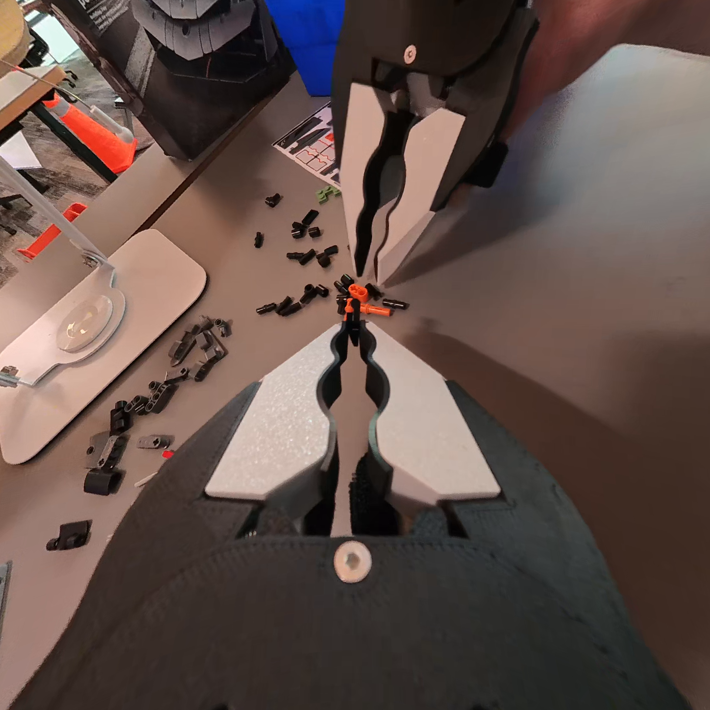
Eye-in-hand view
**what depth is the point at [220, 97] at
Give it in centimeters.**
38.6 centimeters

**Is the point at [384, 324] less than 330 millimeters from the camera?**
yes

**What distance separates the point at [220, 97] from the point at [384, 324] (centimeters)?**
41.0 centimeters

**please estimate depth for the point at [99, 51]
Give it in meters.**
0.304 meters

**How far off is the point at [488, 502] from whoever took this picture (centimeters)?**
6.2 centimeters

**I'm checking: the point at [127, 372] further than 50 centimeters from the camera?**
no

